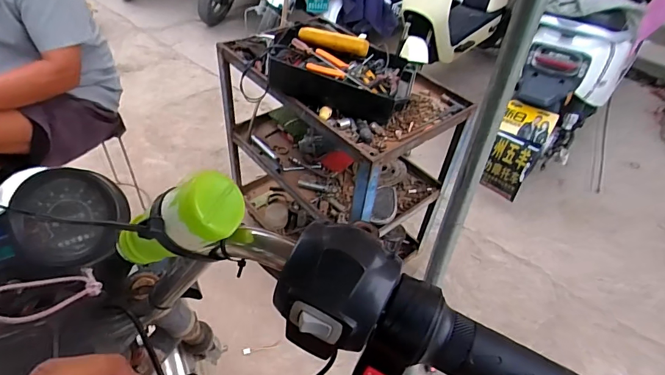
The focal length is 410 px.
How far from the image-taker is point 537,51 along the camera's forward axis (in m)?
1.514

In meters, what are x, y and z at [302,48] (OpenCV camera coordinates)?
(-0.073, -0.341, 1.013)

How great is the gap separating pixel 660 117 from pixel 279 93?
197.9 centimetres

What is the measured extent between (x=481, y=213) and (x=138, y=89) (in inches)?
71.88

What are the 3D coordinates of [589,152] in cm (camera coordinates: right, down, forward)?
(116.6, -15.9, 187.4)

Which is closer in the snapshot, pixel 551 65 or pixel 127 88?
pixel 551 65

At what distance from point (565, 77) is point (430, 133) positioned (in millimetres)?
791

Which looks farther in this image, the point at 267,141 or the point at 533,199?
the point at 533,199

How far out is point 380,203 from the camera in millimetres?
1151

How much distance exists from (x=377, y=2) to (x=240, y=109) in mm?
1006

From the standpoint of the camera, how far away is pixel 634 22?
1.369 m

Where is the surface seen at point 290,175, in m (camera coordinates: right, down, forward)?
(-0.129, -0.037, 1.277)

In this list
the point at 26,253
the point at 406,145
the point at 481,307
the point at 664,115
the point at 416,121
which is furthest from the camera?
the point at 664,115

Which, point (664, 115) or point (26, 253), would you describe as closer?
point (26, 253)

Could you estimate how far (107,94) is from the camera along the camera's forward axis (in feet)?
4.007

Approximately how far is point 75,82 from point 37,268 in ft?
2.680

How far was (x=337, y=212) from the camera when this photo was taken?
1.172 meters

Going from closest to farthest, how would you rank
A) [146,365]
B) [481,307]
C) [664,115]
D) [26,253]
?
[26,253], [146,365], [481,307], [664,115]

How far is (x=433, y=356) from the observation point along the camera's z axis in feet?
0.731

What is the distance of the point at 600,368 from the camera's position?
1.152m

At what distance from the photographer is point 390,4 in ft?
8.003

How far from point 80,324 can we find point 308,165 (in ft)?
3.220

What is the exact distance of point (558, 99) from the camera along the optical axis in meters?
1.442
